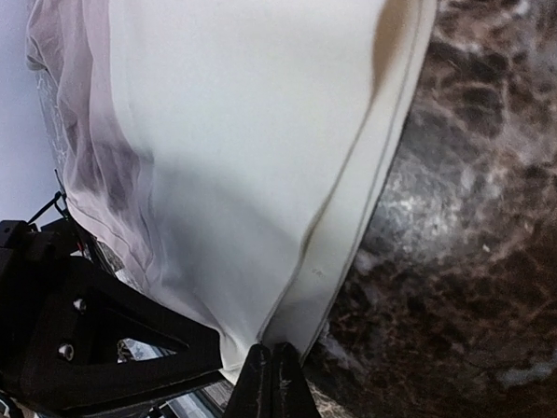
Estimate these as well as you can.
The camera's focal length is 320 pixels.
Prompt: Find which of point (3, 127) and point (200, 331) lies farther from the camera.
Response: Point (3, 127).

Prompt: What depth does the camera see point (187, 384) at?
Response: About 0.112 m.

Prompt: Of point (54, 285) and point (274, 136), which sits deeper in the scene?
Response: Point (54, 285).

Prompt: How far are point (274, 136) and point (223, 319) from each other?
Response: About 0.079 m.

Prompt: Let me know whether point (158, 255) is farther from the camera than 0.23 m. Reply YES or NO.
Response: NO.

